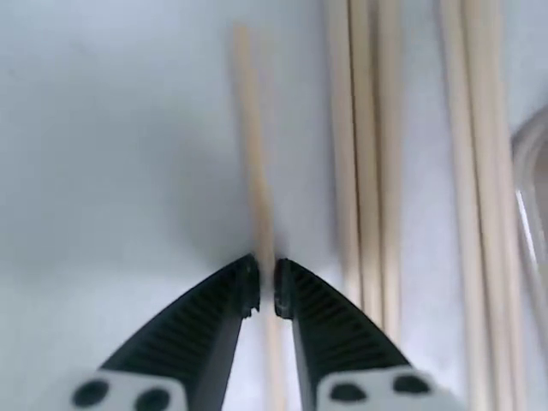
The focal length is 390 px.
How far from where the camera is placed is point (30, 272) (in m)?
0.131

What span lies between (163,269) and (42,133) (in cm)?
5.8

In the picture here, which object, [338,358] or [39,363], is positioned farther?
[39,363]

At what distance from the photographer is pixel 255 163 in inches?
5.11

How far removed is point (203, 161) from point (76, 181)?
0.133ft

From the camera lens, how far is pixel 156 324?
0.095 meters

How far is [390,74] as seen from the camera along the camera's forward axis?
0.120 m

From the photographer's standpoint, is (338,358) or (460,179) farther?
(460,179)

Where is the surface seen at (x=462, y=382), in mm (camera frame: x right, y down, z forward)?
(69, 67, 147)

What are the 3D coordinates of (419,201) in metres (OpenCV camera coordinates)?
(0.047, -0.001, 0.132)

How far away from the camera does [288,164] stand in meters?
0.130

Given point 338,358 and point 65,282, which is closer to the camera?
point 338,358

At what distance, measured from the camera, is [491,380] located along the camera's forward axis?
0.490 feet

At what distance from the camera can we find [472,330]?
14.2cm

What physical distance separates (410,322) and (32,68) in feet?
0.489

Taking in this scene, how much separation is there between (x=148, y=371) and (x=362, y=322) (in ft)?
0.168

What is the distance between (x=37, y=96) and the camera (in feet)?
0.382

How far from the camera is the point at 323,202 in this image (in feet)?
0.430

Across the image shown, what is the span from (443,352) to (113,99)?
0.144 metres

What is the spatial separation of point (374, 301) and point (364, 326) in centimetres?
4.2

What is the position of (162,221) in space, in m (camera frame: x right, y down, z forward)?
(-0.041, 0.005, 0.131)
